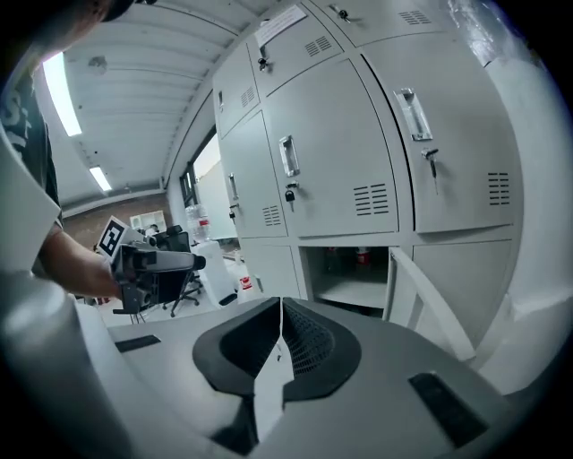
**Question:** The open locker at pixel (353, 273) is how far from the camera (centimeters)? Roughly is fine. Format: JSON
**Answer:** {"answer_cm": 53}

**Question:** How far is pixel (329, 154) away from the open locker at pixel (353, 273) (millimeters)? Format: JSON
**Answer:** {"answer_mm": 476}

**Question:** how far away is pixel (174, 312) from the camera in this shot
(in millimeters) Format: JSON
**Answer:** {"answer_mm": 1464}

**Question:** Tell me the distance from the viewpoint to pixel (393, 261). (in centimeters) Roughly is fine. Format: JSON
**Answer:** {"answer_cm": 25}

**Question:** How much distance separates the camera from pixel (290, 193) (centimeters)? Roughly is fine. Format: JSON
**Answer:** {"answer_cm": 32}

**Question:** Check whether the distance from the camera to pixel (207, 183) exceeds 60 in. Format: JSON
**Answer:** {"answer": true}

